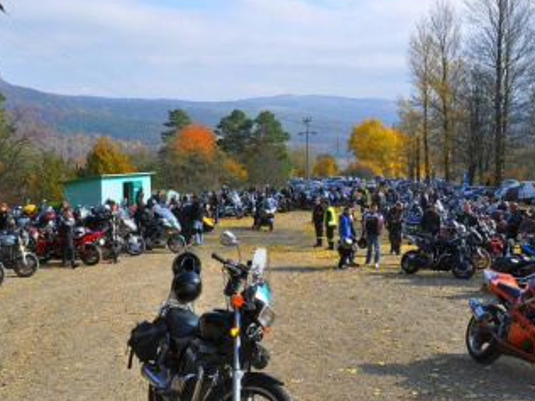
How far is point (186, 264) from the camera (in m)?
5.059
